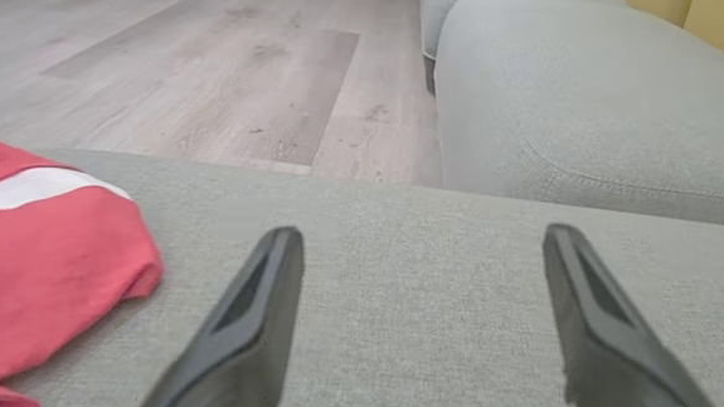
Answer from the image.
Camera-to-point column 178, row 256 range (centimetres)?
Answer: 32.1 centimeters
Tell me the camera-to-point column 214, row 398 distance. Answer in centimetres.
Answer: 7.5 centimeters
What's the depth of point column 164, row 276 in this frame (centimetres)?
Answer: 30.6 centimeters
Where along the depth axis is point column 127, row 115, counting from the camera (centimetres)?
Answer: 141.8 centimeters
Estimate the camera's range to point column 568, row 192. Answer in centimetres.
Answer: 58.9 centimeters
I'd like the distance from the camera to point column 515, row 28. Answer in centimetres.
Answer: 107.2 centimeters
